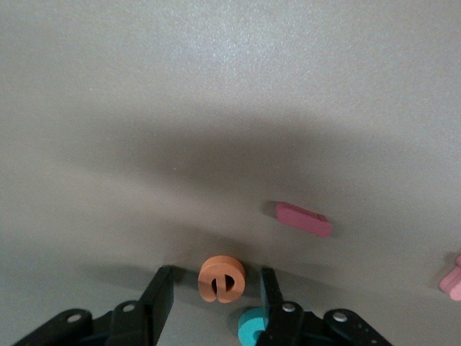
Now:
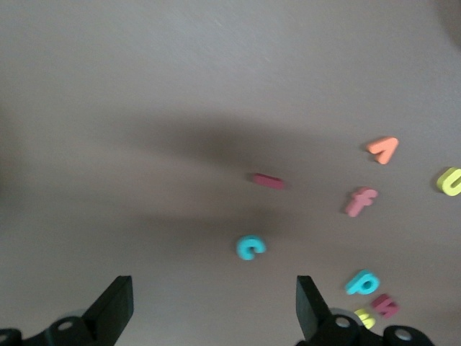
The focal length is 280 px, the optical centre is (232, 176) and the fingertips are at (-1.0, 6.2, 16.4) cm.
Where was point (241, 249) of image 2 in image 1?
[246, 332]
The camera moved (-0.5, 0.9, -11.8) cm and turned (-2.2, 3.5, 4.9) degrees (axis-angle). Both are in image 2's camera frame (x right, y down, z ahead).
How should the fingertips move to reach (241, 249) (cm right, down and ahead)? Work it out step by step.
Same point in image 1: (246, 332)
Lens distortion: small
Corrected for the turn = (246, 332) rotated by (2.2, -3.5, -4.9) degrees = (241, 317)
Disparity in y = 317 - 249 = 68 px
Pixels from centre = 317 - 176 = 141 px
Depth = (focal length * move down - pixels from centre * move ahead) / disparity = (280 * 0.9 - 141 * (-11.8)) / 68 = (252 - (-1663.8)) / 68 = 1915.8 / 68 = 28.2 cm
Right of the camera = (x - centre x) * depth / focal length = (241 - 232) * 28.2 / 280 = 0.9 cm
Down from the camera = (y - centre y) * depth / focal length = (249 - 176) * 28.2 / 280 = 7.4 cm
Offset = (right, down, depth) - fingertips = (0.9, 7.4, 28.2) - (-1.0, 6.2, 16.4) = (1.9, 1.2, 11.8) cm
Between the fingers? no
